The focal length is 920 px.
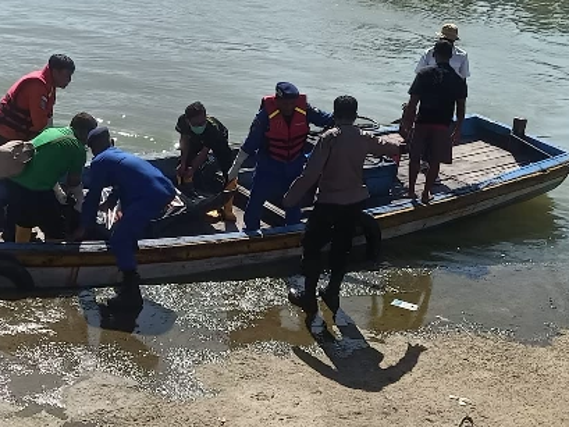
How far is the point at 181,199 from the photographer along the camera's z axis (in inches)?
389

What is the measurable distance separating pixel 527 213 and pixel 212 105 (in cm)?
659

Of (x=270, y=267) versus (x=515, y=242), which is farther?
(x=515, y=242)

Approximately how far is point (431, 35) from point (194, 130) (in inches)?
649

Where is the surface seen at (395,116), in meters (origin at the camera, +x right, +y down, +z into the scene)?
(2.10, -1.84, 17.56)

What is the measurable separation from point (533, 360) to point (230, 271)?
3.11 m

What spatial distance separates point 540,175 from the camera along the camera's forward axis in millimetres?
12142

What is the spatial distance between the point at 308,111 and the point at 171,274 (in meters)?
2.17

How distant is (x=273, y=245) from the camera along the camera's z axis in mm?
9594

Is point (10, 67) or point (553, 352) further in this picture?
point (10, 67)

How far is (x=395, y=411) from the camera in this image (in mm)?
7326

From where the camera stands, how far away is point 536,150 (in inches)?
517

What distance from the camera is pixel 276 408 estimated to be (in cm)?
714

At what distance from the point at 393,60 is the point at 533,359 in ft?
46.6

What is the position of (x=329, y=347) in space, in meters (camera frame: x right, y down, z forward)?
(0.40, 1.21, 8.39)

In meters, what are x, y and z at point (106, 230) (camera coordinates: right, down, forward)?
(-1.77, 0.17, 9.08)

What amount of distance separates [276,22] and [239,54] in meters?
4.29

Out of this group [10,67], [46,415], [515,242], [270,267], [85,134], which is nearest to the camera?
[46,415]

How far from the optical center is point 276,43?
2269cm

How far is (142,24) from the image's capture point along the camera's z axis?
2315 centimetres

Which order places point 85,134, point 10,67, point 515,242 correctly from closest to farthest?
point 85,134, point 515,242, point 10,67

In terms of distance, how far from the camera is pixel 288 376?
769 cm

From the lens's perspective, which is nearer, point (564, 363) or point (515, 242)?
point (564, 363)
